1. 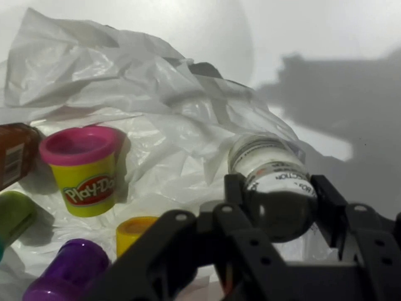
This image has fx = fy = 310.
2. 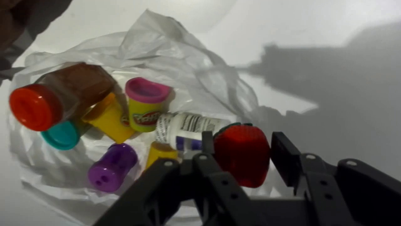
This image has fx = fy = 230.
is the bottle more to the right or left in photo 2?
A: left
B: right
A
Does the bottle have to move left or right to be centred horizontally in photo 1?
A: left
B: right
A
